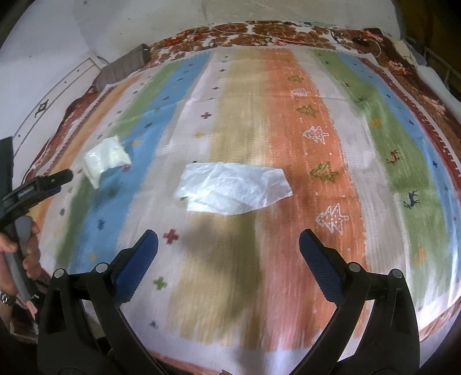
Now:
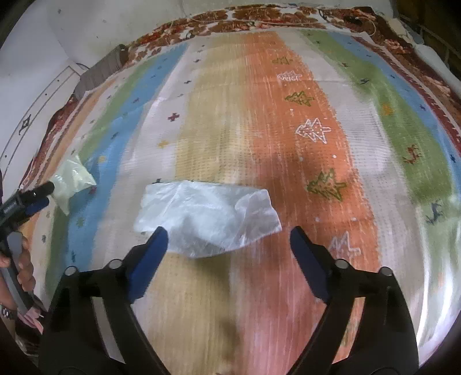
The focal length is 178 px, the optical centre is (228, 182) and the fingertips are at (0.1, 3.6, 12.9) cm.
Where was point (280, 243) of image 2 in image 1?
[291, 205]
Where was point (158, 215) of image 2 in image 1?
[200, 183]
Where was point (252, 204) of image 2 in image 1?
[272, 178]
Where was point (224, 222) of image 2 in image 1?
[252, 189]
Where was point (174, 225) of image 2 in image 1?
[213, 190]
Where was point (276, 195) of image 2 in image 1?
[288, 176]
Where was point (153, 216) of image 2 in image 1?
[194, 184]
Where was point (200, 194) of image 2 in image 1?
[233, 171]
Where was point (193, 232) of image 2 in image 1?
[228, 194]
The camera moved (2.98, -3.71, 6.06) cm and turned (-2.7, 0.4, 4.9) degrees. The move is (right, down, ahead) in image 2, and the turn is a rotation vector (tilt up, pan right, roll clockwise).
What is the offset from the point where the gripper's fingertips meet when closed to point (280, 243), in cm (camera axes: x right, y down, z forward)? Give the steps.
Match in image 1: (291, 205)
Lens distortion: small
Corrected for the turn = (291, 205) rotated by (2.7, -0.4, -4.9) degrees = (291, 191)
Shift in y = 191 - 243 = -52 px
Pixels from centre = 191 - 182 = 9 px
Depth = (focal length * move down - pixels from centre * move ahead) / shift = (178 * (-3.71) - 9 * 6.06) / (-52) = (-660.38 - 54.54) / (-52) = -714.92 / (-52) = 13.7 cm
Right of the camera ≈ 4.3 cm
Down from the camera ≈ 5.1 cm
Offset = (right, down, depth) - fingertips = (4.3, 5.1, 13.7) - (0.1, 3.6, 12.9) = (4.2, 1.5, 0.8) cm
Would the fingertips close on that exact spot? maybe
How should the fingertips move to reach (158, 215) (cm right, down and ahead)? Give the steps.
Match in image 1: (200, 183)
Lens distortion: too large to triangulate
Depth ≈ 16.0 cm
Right of the camera ≈ -6.8 cm
Down from the camera ≈ 3.1 cm
Offset = (right, down, depth) - fingertips = (-6.8, 3.1, 16.0) - (0.1, 3.6, 12.9) = (-6.9, -0.5, 3.1) cm
Would the fingertips close on that exact spot? no
